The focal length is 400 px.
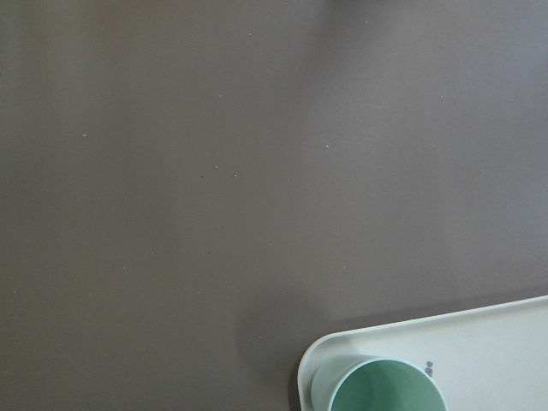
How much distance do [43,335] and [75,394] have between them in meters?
0.049

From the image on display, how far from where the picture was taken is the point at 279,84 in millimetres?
364

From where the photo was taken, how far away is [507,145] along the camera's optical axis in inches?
15.25

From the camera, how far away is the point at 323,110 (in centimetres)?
36.5

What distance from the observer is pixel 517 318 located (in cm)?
35.1

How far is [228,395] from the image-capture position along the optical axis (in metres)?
0.304

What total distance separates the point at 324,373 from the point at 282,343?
4.0 cm

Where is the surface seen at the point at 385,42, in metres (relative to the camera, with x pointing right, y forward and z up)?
(0.109, 0.390, 0.162)

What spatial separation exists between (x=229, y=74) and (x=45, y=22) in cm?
16.2

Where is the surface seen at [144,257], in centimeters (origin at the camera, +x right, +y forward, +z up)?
(-10.3, 31.5, -3.9)

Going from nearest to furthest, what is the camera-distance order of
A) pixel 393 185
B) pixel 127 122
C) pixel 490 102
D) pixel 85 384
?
pixel 85 384 → pixel 127 122 → pixel 393 185 → pixel 490 102

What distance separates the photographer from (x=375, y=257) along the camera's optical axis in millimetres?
344

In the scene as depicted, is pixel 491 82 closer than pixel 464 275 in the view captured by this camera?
No

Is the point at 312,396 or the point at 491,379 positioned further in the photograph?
the point at 491,379

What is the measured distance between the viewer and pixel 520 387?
33.8 centimetres

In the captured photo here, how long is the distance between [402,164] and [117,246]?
25.7 cm

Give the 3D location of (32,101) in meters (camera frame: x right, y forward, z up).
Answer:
(-0.199, 0.327, 0.088)

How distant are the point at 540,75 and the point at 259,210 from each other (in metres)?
0.329

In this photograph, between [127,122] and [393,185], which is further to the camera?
[393,185]

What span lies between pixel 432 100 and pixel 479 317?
204mm

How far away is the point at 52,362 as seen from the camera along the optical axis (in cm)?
29.1

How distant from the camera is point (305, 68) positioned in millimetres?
371

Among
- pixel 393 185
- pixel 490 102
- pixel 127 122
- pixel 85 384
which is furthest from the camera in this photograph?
pixel 490 102
